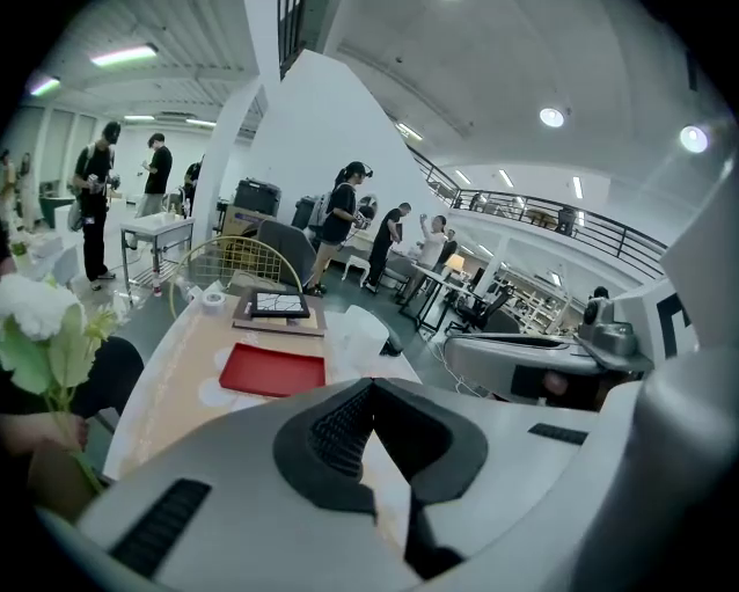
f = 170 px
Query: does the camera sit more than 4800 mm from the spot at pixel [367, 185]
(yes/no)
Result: no
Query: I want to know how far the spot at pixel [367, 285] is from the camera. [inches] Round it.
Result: 118 in
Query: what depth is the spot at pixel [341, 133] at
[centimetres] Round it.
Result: 217 cm
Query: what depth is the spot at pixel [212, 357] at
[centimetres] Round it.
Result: 27 cm
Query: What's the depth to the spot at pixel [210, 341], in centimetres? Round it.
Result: 29 cm
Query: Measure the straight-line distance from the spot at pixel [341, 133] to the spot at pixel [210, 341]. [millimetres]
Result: 3279 mm
